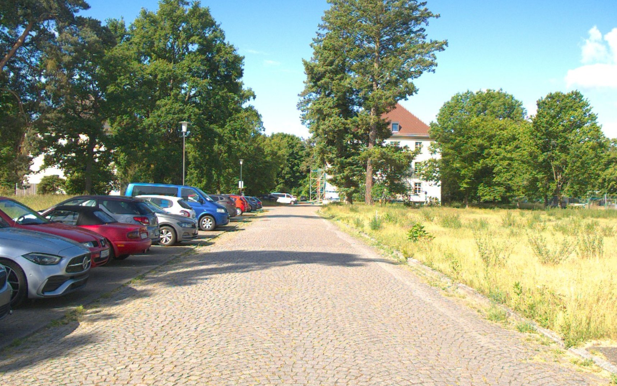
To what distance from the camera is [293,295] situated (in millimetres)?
8830

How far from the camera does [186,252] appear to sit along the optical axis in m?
15.9

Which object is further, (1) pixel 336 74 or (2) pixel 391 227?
(1) pixel 336 74

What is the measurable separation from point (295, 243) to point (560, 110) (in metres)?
48.1

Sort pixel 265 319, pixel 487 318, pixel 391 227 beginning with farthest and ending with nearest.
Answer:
pixel 391 227 > pixel 487 318 > pixel 265 319

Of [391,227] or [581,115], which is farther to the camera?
[581,115]

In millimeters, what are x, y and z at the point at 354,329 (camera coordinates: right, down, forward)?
(533, 1503, 6681)

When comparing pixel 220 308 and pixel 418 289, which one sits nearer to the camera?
pixel 220 308

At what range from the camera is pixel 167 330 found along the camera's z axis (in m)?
6.58

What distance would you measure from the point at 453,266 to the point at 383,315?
4.36 meters

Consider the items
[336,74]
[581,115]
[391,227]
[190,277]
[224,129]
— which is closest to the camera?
[190,277]

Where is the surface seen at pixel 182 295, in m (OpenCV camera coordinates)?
(-1.92, 1.49, 8.83)

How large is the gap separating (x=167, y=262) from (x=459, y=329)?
8484mm

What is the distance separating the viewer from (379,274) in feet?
38.2

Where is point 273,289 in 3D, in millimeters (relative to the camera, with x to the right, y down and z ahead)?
(-562, 1485, 9373)

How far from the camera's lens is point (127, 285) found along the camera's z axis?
1029 centimetres

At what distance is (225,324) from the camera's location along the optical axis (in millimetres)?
6939

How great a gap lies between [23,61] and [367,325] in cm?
5059

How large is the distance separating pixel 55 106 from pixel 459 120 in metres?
48.3

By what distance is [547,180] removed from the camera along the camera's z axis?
58.9 metres

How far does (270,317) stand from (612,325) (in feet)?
13.1

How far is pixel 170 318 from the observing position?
23.5ft

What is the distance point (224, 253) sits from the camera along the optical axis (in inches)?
609
